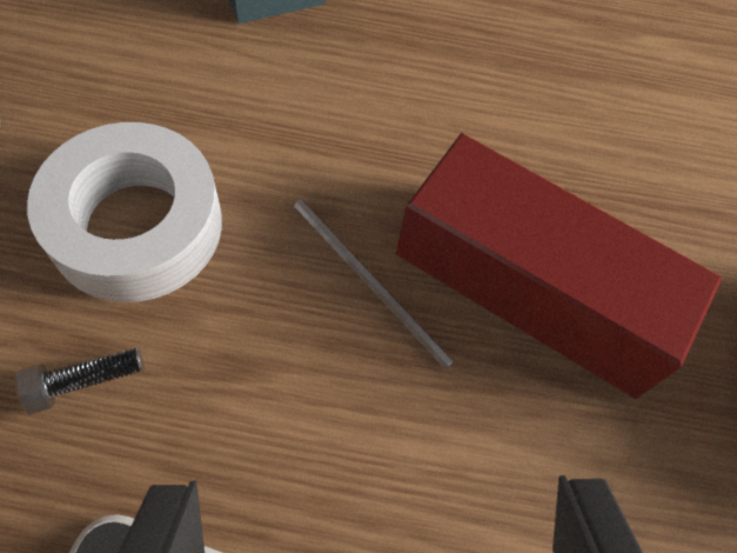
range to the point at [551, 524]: 20.2 cm
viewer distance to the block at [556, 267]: 20.1 cm
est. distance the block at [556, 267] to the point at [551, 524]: 7.4 cm
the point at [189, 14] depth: 27.9 cm
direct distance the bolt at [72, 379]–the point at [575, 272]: 14.7 cm
